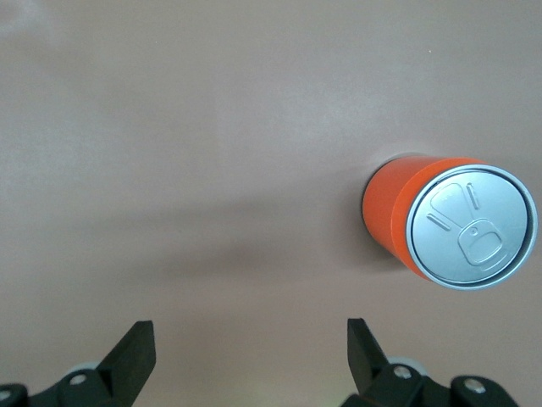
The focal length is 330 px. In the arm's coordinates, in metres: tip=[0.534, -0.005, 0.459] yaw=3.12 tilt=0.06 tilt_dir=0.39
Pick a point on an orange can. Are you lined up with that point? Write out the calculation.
Orange can: at (456, 218)
Where the gripper would land: (279, 201)
Error right in the picture ≈ 0.234 m
Error up in the picture ≈ 0.003 m
Picture right, in the arm's axes = (cos(yaw), sin(yaw)) = (cos(3.12), sin(3.12)) = (-1.000, 0.022)
Picture up, in the arm's axes = (-sin(yaw), cos(yaw)) = (-0.022, -1.000)
Move = error right × picture right + error up × picture up = 0.234 × (-1.000, 0.022) + 0.003 × (-0.022, -1.000) = (-0.234, 0.002) m
Target = tip + move = (0.534, -0.005) + (-0.234, 0.002) = (0.300, -0.003) m
Length of the move = √((-0.234)² + 0.002²) = 0.234 m
Lined up (within 0.02 m)? 0.234 ≥ 0.02, so no
